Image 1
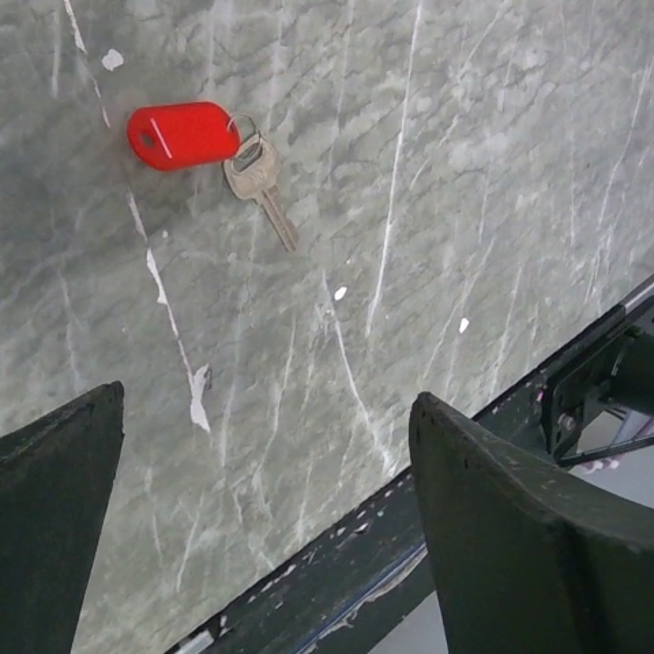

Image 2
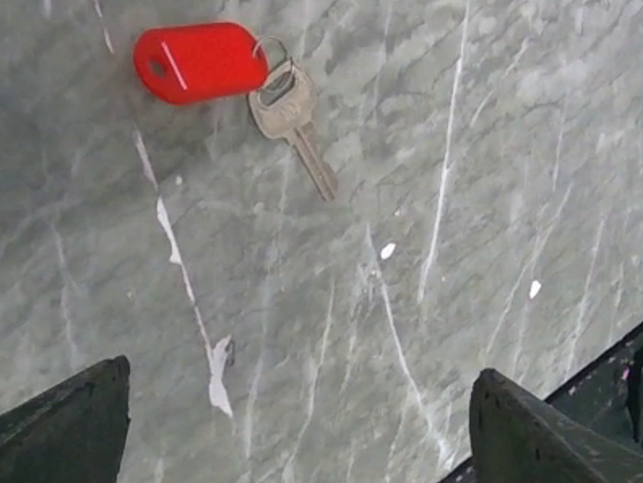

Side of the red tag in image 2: left.
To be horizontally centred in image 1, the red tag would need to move right.
